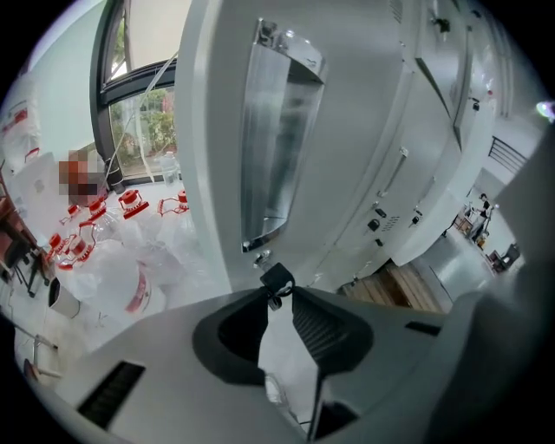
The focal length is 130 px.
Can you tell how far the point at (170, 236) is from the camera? 40.0 centimetres
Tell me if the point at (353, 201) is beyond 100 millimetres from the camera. yep
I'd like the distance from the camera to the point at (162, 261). 47.3 centimetres
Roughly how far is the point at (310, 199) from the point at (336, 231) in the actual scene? 13.7 centimetres
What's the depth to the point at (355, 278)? 62.0 centimetres
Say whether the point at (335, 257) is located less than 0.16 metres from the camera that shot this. nope
